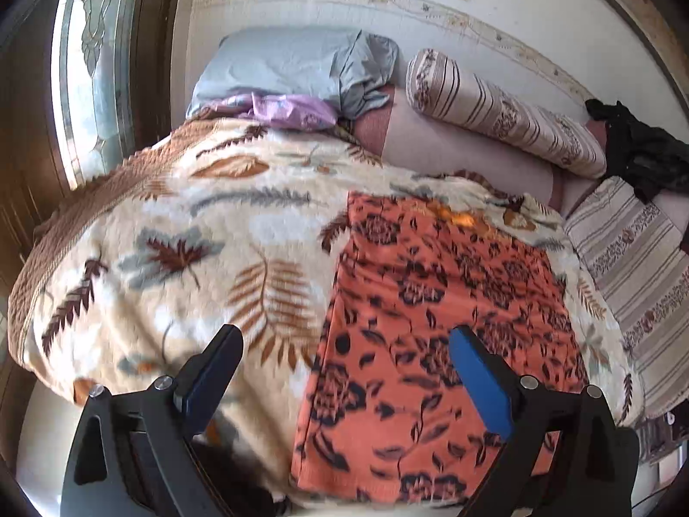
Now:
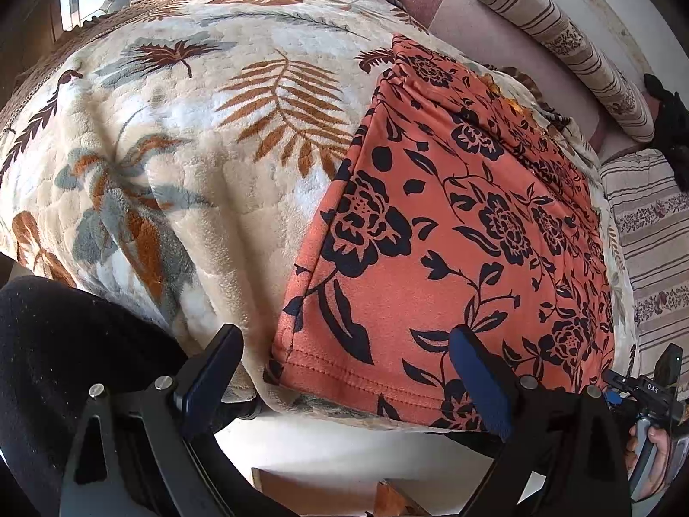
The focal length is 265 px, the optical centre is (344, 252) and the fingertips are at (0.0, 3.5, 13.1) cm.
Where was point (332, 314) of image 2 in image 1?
[322, 448]
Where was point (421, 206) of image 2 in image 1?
[372, 373]
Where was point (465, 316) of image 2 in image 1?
[411, 436]
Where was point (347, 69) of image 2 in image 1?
[312, 256]
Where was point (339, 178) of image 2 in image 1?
[315, 369]
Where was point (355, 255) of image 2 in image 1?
[330, 414]
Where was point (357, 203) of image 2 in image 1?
[328, 383]
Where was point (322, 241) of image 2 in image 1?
[310, 411]
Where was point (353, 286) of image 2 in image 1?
[332, 432]
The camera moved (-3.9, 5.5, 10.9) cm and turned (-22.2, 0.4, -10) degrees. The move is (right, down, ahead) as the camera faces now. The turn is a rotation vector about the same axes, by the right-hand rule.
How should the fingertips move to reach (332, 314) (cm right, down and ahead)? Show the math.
Match in image 1: (322, 448)
Lens distortion: too large to triangulate
Depth by eye ≈ 13.2 cm
Right of the camera = (x - centre x) * depth / focal length = (332 - 344) * 13.2 / 265 = -0.6 cm
Down from the camera = (y - centre y) * depth / focal length = (314 - 252) * 13.2 / 265 = 3.1 cm
Offset = (right, down, depth) - fingertips = (-0.6, 3.1, 13.2) - (0.0, 3.5, 13.1) = (-0.6, -0.4, 0.1) cm
If I closed now, would that point be between the fingertips? yes
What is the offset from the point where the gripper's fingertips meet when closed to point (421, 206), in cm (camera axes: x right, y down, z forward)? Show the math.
Match in image 1: (372, 373)
Lens distortion: small
Corrected for the turn = (372, 373) rotated by (22.2, -0.4, 10) degrees = (357, 266)
Shift in x = 357 - 421 = -64 px
Pixels from centre = 357 - 344 = 13 px
Depth = (focal length * move right - pixels from centre * move ahead) / shift = (265 * (-3.9) - 13 * 10.9) / (-64) = (-1033.5 - 141.7) / (-64) = -1175.2 / (-64) = 18.4 cm
Right of the camera ≈ 5.5 cm
Down from the camera ≈ -3.3 cm
Offset = (right, down, depth) - fingertips = (5.5, -3.3, 18.4) - (0.0, 3.5, 13.1) = (5.5, -6.8, 5.3) cm
If I closed now, would that point be between the fingertips? no
